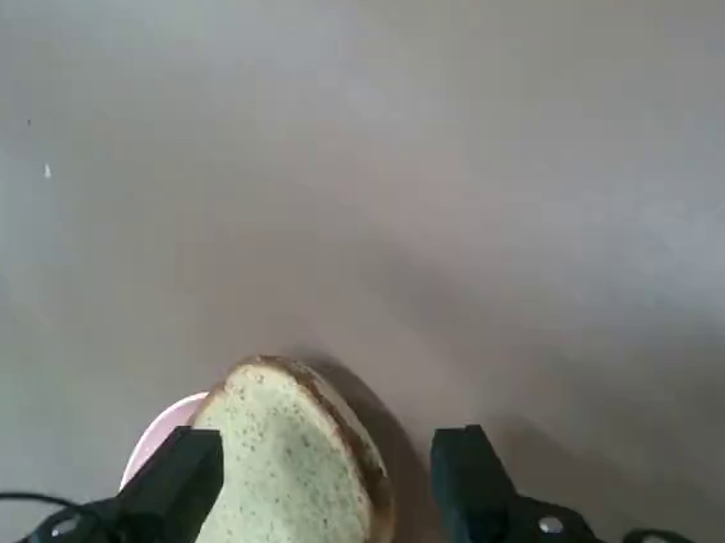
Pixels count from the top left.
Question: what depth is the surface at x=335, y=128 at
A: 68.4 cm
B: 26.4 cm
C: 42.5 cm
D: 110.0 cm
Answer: B: 26.4 cm

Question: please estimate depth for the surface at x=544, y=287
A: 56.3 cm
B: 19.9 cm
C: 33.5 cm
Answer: B: 19.9 cm

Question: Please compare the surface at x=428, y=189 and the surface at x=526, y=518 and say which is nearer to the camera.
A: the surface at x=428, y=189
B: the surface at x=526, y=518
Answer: B: the surface at x=526, y=518

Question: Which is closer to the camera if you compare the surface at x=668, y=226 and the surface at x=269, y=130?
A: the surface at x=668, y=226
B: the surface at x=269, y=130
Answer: A: the surface at x=668, y=226

